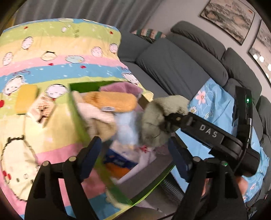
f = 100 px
How much distance lies between the fuzzy sage-green cloth at (158, 118) and the surface at (99, 125), point to point?
[A] 6.7 inches
[B] 4.1 inches
[C] 18.0 inches
[D] 11.0 inches
B
Between the surface at (73, 83) and the surface at (80, 126), which is further from where the shot was taken?
[A] the surface at (73, 83)
[B] the surface at (80, 126)
A
Does the surface at (132, 106) or the fuzzy sage-green cloth at (158, 118) sit farther from the camera?
[A] the surface at (132, 106)
[B] the fuzzy sage-green cloth at (158, 118)
A
Looking at this photo, what's the depth of the surface at (204, 108)?
[A] 23.2 inches
[B] 15.8 inches
A
Distance between the surface at (56, 87) and the surface at (103, 175) please
[A] 25.0 inches
[B] 11.8 inches
[C] 53.0 inches
[D] 5.6 inches
B
How far into the scene is the surface at (103, 175), counting from the camera?
[A] 5.6 inches
[B] 2.7 inches
A
